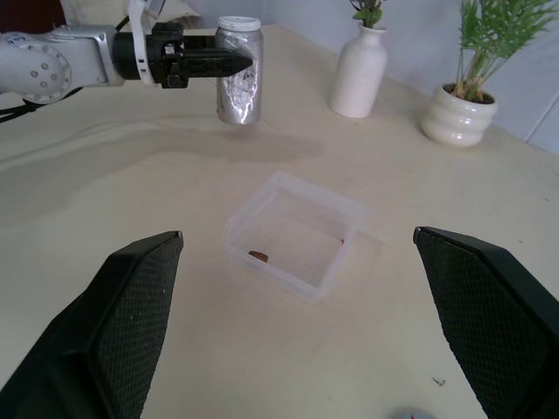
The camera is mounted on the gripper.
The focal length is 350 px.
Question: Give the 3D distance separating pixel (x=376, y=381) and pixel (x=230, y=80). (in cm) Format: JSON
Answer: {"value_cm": 32.4}

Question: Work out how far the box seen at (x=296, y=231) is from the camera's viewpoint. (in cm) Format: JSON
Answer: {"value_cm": 36.4}

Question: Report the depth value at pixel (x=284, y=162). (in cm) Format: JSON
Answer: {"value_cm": 46.1}

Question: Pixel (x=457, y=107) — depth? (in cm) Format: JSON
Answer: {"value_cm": 52.8}

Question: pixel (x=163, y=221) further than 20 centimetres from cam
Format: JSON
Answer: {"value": true}

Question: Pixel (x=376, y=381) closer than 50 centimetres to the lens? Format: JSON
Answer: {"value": true}

